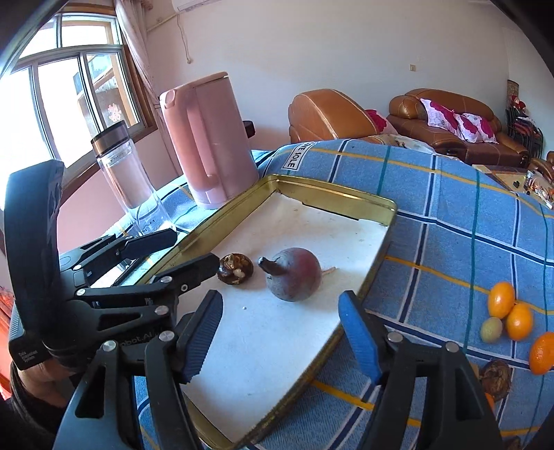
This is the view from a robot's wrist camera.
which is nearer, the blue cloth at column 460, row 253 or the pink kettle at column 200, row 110 blue cloth
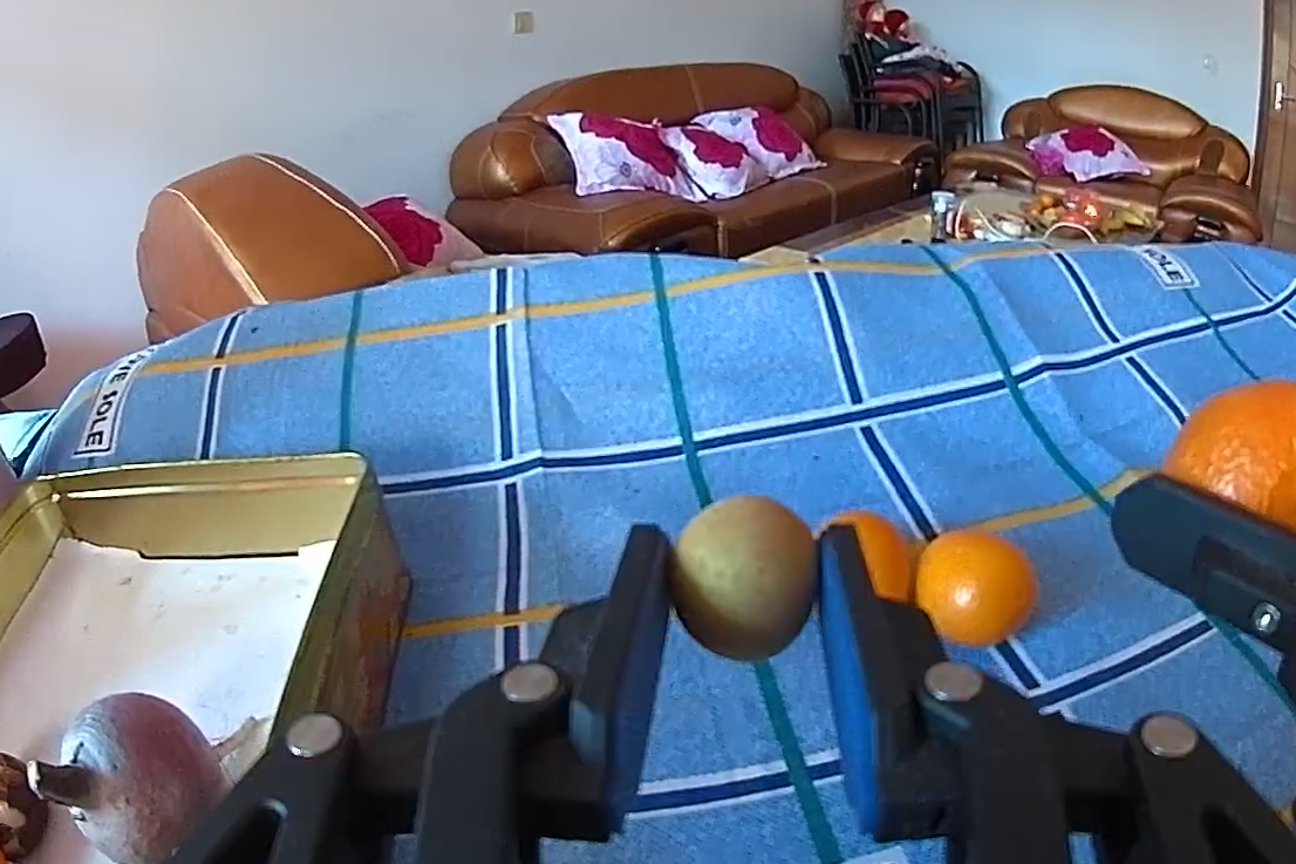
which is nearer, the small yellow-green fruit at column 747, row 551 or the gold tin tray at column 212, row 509 small yellow-green fruit
